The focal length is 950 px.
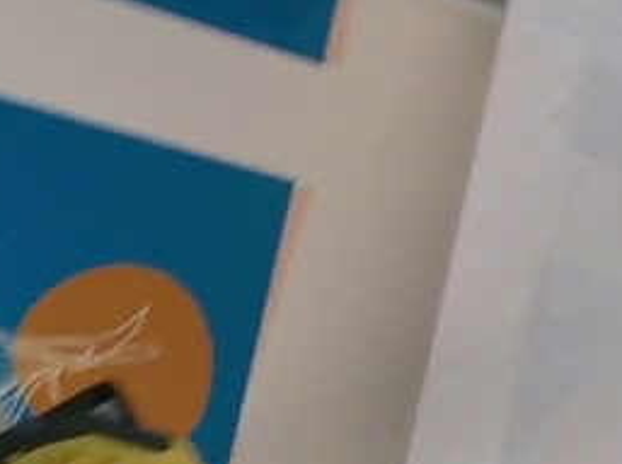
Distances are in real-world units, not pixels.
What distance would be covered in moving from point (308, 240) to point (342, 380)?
0.127 metres

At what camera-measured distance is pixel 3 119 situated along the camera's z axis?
2.649 ft

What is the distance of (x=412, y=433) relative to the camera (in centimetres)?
84.6

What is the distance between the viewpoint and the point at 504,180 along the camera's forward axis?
72.9cm

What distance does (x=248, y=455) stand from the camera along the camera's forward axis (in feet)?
2.668

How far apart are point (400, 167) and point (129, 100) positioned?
24.2 cm

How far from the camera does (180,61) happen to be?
33.26 inches

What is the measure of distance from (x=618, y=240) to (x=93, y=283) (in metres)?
0.448

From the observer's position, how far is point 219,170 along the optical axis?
0.840 metres

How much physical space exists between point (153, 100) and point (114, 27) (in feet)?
0.220

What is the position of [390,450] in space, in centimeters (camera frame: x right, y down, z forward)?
(7.2, 19.7, 83.9)

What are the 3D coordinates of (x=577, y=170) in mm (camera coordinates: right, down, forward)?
(173, -40, 611)

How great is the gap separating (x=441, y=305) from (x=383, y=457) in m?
0.157

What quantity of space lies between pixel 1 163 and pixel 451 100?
1.298ft

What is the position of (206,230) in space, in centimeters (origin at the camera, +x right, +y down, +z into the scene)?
(-8.7, 0.1, 83.1)

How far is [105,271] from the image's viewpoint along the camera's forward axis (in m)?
0.809

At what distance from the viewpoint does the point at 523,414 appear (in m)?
0.587

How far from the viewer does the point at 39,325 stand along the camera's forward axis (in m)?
0.792
